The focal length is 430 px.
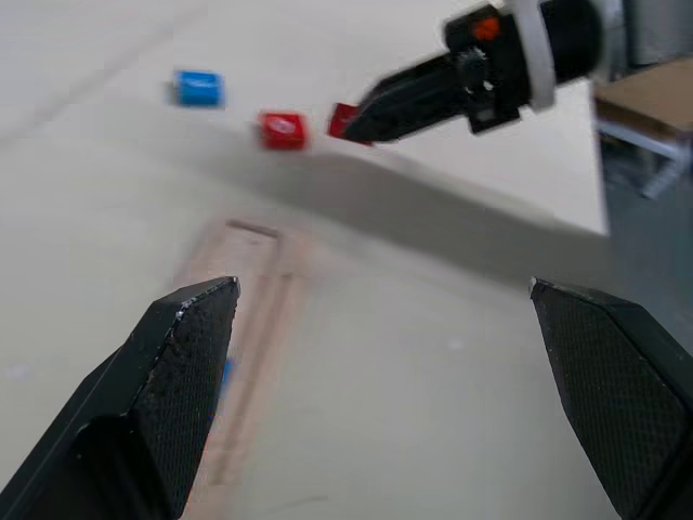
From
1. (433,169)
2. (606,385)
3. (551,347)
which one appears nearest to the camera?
(606,385)

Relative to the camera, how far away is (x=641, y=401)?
0.210 feet

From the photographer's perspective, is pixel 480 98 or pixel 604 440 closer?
pixel 604 440

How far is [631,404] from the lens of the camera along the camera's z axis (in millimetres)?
66

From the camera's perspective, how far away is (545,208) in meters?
0.306

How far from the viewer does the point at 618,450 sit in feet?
0.228

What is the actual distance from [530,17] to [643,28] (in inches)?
2.32

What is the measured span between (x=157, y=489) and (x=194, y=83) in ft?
0.960

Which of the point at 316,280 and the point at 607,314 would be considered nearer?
the point at 607,314

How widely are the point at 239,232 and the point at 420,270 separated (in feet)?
0.344

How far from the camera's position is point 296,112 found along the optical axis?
0.318m

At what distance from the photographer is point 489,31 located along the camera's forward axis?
20.9cm

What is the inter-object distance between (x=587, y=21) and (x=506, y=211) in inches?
4.73

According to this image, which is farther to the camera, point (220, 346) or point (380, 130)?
point (380, 130)

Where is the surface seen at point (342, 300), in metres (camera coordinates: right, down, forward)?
(-0.002, 0.021, 0.226)

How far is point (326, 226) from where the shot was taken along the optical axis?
254 mm

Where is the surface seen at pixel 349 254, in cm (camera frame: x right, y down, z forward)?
(0.2, -0.4, 24.5)

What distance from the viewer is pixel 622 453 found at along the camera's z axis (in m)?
0.069

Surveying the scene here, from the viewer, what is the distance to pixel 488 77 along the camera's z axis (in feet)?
0.714

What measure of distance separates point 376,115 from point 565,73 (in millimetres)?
101

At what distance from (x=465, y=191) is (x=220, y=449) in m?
0.221

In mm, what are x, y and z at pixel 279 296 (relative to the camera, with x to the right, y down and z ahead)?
(-34, 18, 220)

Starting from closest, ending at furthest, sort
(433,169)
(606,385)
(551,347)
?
(606,385) < (551,347) < (433,169)
